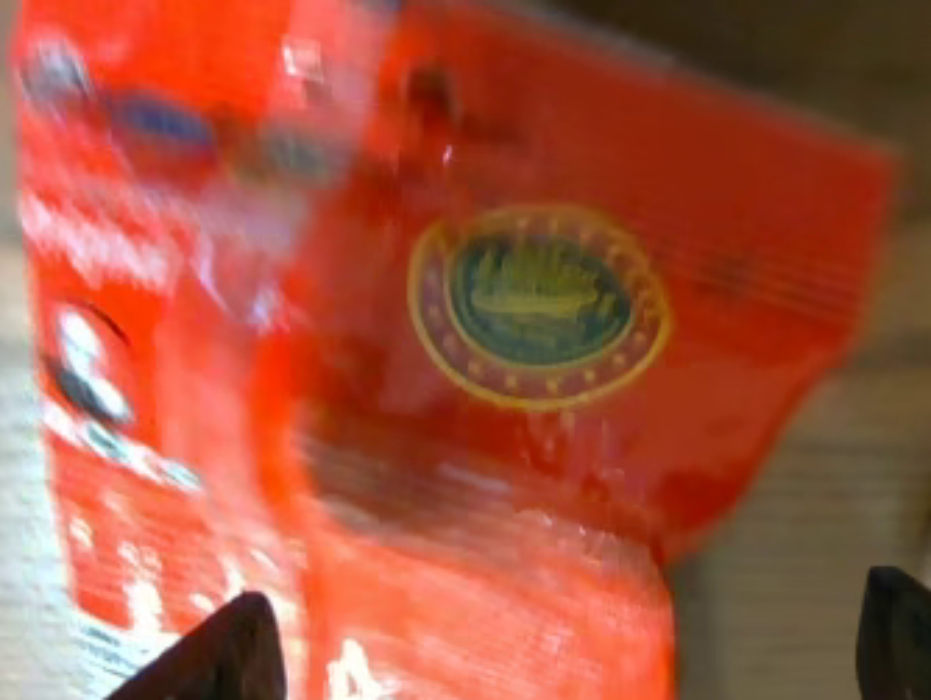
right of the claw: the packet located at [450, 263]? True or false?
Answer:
False
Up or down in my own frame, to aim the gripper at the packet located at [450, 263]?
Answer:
Up
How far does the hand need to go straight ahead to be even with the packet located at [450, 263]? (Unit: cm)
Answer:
3.5 centimetres
